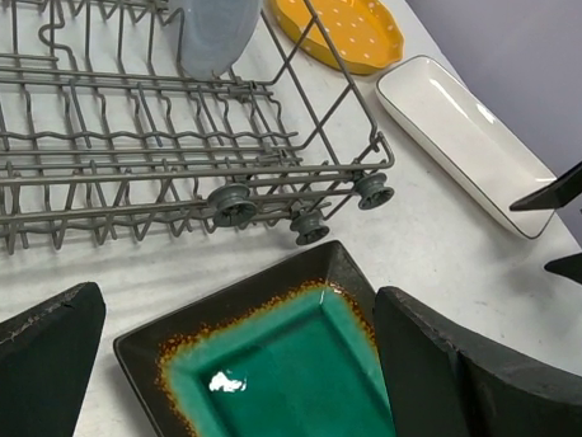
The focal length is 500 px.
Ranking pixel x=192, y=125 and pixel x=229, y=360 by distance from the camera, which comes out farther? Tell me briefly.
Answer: Of pixel x=192, y=125 and pixel x=229, y=360, the one farther from the camera is pixel x=192, y=125.
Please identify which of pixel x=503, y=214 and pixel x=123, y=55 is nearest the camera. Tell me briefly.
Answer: Of pixel x=503, y=214 and pixel x=123, y=55, the lower depth value goes to pixel x=123, y=55.
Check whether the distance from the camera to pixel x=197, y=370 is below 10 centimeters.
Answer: nope
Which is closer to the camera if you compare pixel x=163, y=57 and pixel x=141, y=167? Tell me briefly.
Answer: Of pixel x=163, y=57 and pixel x=141, y=167, the one in front from the camera's view is pixel x=141, y=167.
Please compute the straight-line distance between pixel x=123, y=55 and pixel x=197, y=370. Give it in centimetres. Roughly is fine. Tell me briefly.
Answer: Straight-line distance, pixel x=123, y=55 to pixel x=197, y=370: 30 centimeters.
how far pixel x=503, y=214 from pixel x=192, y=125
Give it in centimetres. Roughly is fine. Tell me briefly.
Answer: A string stretched from pixel x=503, y=214 to pixel x=192, y=125 would measure 36 centimeters.
